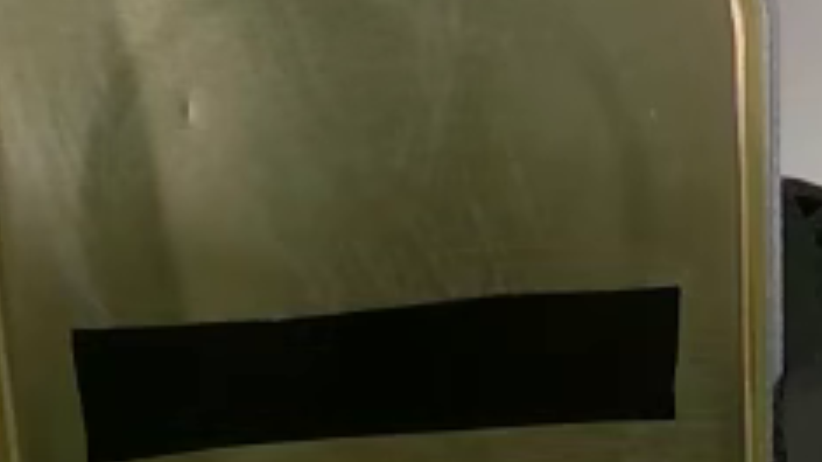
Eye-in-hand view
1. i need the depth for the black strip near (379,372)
3.6 inches
